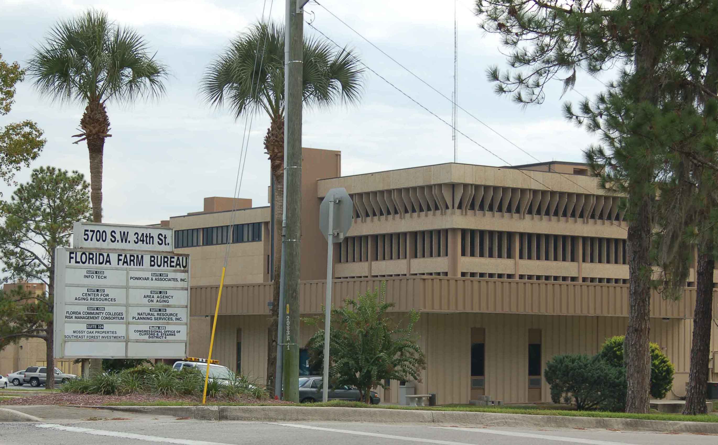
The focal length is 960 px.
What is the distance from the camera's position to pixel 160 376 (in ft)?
46.5

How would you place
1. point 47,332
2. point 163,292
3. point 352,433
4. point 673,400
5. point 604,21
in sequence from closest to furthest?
point 352,433, point 163,292, point 604,21, point 673,400, point 47,332

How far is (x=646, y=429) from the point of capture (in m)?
14.0

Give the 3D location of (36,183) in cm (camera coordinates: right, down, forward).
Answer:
(-1751, -212, 5188)

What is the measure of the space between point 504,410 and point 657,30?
8.84 metres

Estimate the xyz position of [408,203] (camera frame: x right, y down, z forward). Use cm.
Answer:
(314, -121, 6109)

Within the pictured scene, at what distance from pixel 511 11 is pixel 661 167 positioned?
4.85 meters

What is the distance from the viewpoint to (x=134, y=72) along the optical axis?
2661 cm

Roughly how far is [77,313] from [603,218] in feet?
179

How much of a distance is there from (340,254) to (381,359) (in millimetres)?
43022

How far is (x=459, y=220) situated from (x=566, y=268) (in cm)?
943

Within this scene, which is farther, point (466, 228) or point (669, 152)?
point (466, 228)

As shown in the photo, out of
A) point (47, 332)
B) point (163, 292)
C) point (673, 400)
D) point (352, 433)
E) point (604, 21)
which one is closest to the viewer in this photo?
point (352, 433)

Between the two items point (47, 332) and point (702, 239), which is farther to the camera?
point (47, 332)

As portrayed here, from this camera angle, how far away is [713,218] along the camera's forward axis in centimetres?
1873

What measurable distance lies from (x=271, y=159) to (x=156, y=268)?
12.6 meters

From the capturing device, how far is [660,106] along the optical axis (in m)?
18.5

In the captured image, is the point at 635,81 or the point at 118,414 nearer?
the point at 118,414

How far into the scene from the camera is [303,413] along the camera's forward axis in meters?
12.3

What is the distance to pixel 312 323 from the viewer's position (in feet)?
86.6

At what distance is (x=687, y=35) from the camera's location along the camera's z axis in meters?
19.6

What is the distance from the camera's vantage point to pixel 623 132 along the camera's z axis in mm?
17797

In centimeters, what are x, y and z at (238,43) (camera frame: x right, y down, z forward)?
(-324, -482, 2572)
